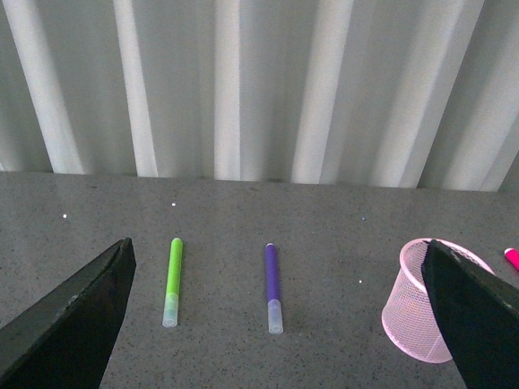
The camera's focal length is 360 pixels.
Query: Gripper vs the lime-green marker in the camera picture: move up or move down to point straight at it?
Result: Down
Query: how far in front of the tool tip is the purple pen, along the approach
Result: Around 269 millimeters
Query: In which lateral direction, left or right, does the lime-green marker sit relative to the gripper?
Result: Left
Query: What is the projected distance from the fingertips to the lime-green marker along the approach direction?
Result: Around 252 millimeters
